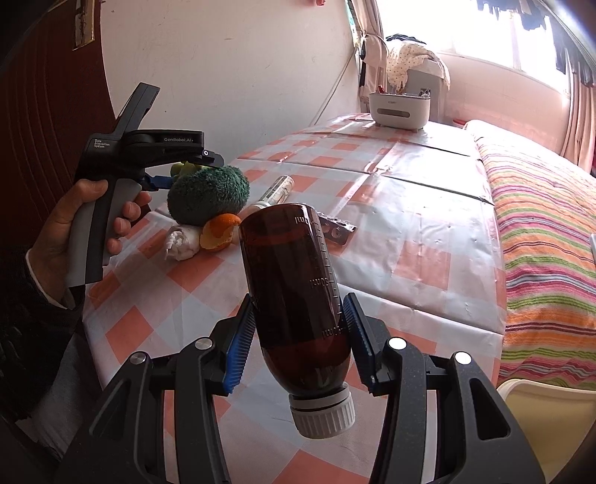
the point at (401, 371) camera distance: 6.0 cm
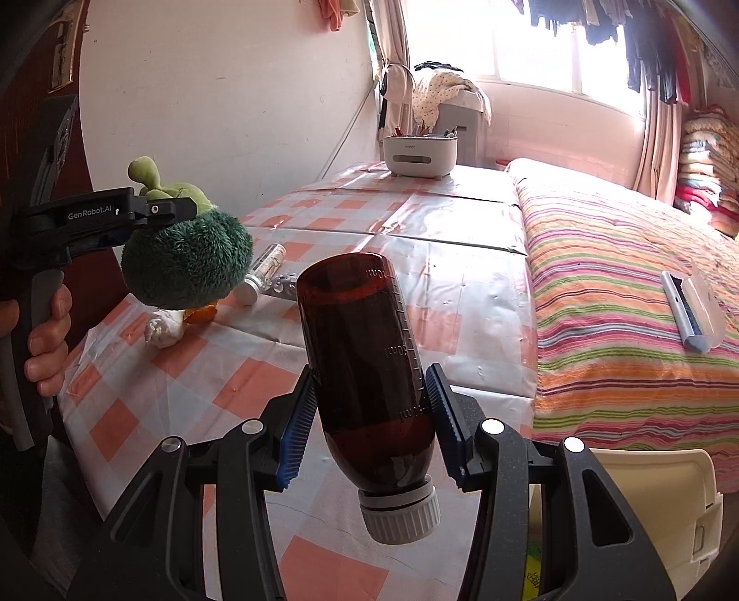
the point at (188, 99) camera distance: 47.6 cm
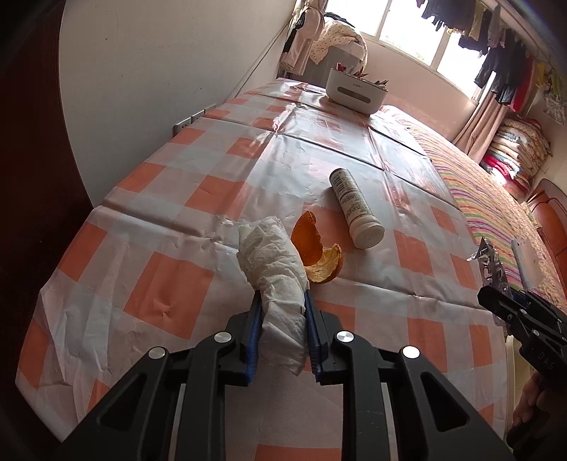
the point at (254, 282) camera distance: 11.6 cm
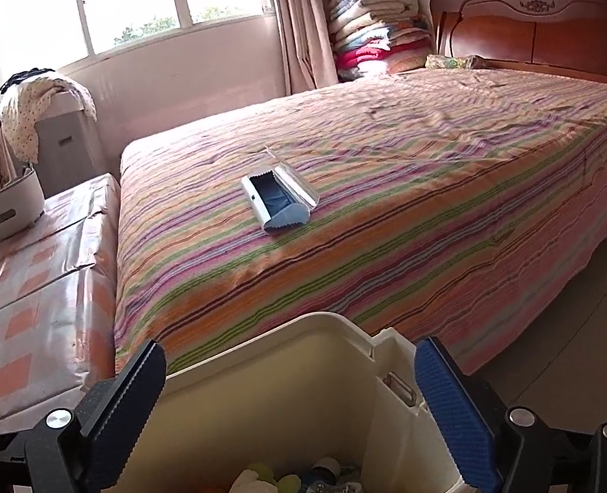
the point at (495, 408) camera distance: 7.4 cm
